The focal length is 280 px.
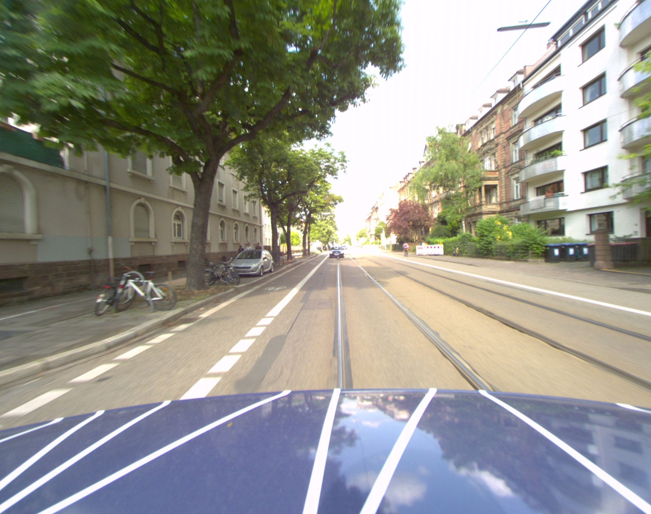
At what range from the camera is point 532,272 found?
13.2 m

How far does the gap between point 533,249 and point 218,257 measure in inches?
821

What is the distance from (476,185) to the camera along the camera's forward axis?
27.2 m

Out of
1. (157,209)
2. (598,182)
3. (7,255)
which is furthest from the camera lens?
(598,182)

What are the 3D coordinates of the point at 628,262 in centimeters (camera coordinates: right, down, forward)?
(1311, 25, 1167)

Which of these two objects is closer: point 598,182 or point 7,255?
point 7,255

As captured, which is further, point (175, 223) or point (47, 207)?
point (175, 223)

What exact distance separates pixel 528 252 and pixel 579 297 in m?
10.5

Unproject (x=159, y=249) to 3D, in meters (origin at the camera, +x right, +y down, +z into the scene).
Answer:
(-8.31, -0.41, 14.63)

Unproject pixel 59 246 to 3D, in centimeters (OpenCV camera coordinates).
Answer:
(-858, -35, 957)

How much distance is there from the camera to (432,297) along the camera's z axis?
317 inches

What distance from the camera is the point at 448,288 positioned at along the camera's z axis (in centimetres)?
947

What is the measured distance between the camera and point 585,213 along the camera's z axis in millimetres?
18449

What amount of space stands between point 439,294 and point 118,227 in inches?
501

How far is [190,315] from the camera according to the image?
24.8ft

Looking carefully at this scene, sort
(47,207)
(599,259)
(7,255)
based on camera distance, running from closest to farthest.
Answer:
1. (7,255)
2. (47,207)
3. (599,259)

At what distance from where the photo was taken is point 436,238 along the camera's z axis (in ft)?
108

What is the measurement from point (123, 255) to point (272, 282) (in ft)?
20.6

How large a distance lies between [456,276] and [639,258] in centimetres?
777

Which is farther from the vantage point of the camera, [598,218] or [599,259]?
[598,218]

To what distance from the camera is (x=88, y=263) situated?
34.6 ft

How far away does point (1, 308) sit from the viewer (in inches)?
313

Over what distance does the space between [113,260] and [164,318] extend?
6.77 metres
